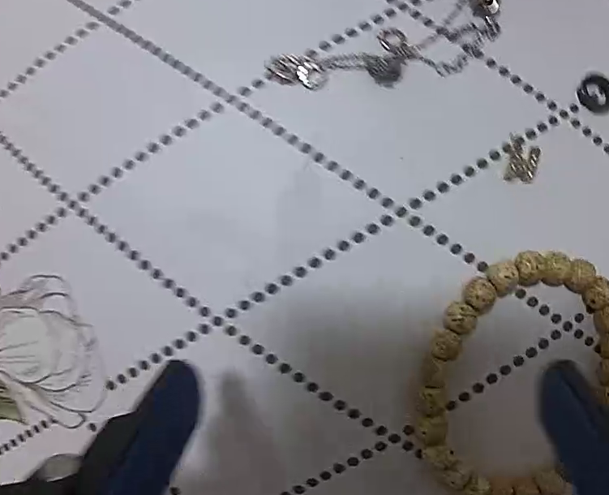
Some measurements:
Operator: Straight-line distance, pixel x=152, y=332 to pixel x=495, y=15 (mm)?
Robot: ~150 millimetres
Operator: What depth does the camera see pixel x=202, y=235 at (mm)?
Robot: ~148 millimetres
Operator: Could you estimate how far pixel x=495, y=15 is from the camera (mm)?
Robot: ~144 millimetres
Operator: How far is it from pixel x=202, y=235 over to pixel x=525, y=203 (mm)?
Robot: ~98 millimetres
